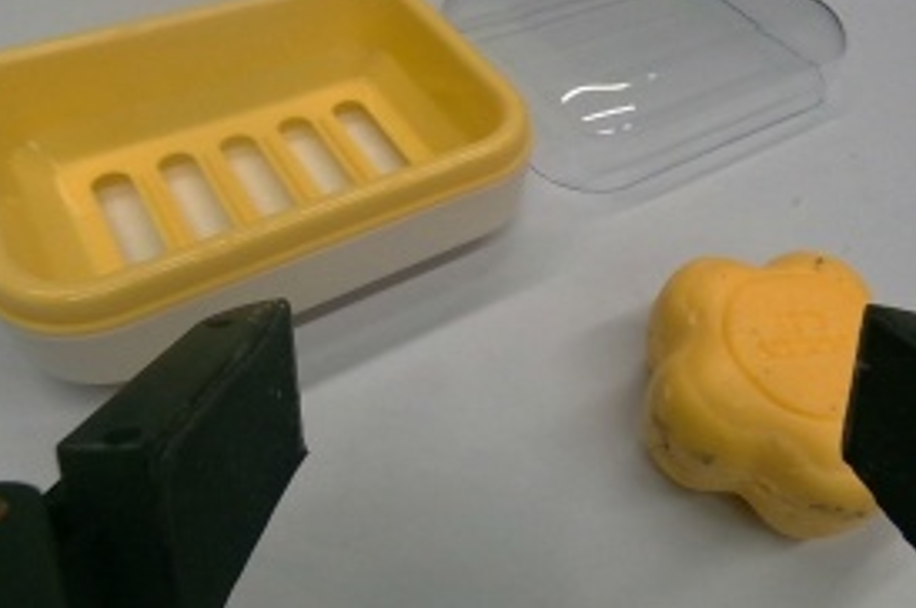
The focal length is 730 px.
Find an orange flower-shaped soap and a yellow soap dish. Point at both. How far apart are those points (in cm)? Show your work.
Orange flower-shaped soap: pixel (753, 325), depth ≈ 15.2 cm
Yellow soap dish: pixel (239, 152), depth ≈ 21.0 cm
Offset across the image ≈ 13.8 cm
Depth offset = 21.0 − 15.2 = 5.8 cm
Total distance = √(offset across the image² + depth offset²) = √(13.8² + 5.8²) = 15.0 cm
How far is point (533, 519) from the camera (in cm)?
15.8
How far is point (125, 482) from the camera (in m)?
0.063
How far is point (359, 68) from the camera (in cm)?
22.8
